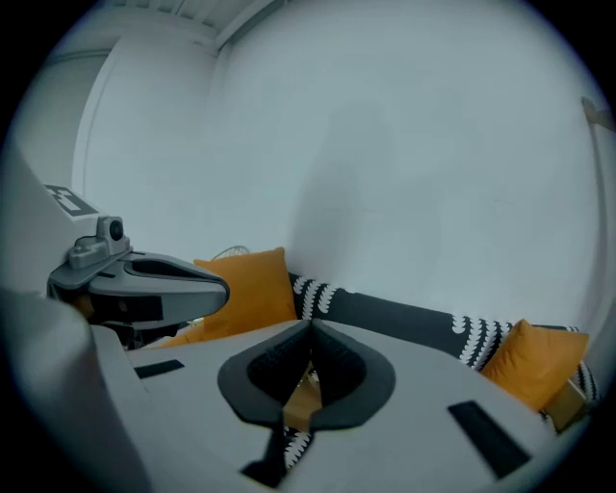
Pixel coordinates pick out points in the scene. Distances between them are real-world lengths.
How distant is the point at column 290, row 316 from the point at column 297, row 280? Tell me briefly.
About 16.7cm.

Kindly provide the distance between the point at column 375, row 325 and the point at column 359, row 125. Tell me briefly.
Around 71.3cm, point to point.

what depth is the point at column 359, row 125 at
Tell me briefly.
Looks like 40.9cm.

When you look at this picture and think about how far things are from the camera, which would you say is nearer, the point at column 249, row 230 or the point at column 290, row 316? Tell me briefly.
It's the point at column 290, row 316.

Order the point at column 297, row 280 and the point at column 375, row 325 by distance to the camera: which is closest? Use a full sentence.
The point at column 375, row 325 is closer to the camera.

